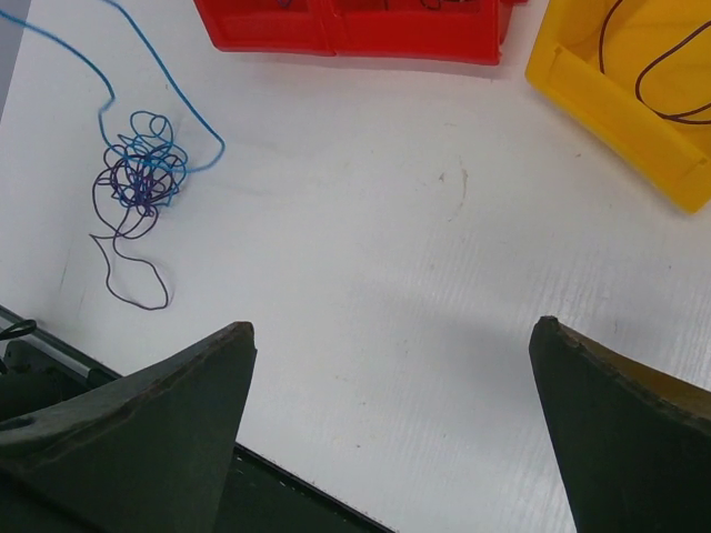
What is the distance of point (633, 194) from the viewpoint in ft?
0.845

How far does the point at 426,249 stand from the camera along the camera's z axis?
0.318 meters

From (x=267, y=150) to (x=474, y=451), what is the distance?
0.911 ft

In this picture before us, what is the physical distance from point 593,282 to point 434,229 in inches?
4.13

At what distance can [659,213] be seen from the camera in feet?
0.821

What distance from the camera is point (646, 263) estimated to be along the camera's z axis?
25.1 cm

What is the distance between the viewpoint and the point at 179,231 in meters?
0.440

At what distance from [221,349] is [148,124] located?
1.385 ft

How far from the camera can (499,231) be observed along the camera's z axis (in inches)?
11.59

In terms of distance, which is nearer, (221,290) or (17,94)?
(221,290)

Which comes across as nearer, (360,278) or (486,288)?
(486,288)

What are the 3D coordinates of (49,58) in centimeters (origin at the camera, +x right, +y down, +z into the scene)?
(-35.5, -24.2, 58.2)

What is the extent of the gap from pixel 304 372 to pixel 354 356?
4.4 centimetres

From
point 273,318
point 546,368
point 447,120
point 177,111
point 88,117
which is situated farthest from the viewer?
point 88,117

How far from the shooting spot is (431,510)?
29.8 cm

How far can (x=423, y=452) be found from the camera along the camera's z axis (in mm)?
305

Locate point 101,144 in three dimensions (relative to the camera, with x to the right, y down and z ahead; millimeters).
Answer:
(-261, -126, 512)
